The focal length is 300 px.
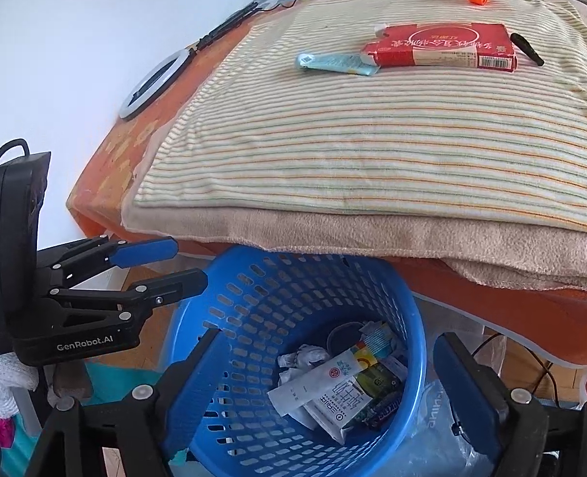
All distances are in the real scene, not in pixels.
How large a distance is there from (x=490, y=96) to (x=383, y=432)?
1.291ft

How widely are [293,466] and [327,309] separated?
0.241m

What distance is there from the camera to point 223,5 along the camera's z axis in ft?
3.150

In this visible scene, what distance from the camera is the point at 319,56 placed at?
303 millimetres

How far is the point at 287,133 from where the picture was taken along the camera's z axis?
0.265m

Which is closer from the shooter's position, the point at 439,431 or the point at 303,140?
the point at 303,140

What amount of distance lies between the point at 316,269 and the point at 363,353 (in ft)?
0.472

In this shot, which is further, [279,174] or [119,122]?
[119,122]

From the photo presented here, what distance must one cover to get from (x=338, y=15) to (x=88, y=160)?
2.528 ft

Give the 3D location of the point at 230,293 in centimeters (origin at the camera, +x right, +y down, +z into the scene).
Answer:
(-7.4, 6.3, 34.0)

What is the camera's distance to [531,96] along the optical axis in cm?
16.6

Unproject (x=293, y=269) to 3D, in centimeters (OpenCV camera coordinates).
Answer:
(0.0, 3.6, 34.6)

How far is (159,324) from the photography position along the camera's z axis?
0.707 metres

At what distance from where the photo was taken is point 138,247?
21.7 cm

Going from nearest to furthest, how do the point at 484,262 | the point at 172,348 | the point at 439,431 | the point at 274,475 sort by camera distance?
the point at 484,262
the point at 274,475
the point at 172,348
the point at 439,431

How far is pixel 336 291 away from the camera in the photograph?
0.389 meters

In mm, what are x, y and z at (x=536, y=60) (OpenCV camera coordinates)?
(219, -174, 173)

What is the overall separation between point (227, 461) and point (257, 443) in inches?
2.78

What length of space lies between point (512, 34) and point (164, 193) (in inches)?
15.81

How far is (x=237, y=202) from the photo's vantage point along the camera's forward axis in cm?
24.0

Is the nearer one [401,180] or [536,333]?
[401,180]

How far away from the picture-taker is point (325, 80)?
0.922ft

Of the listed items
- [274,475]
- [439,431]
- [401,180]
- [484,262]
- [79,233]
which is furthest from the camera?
[79,233]
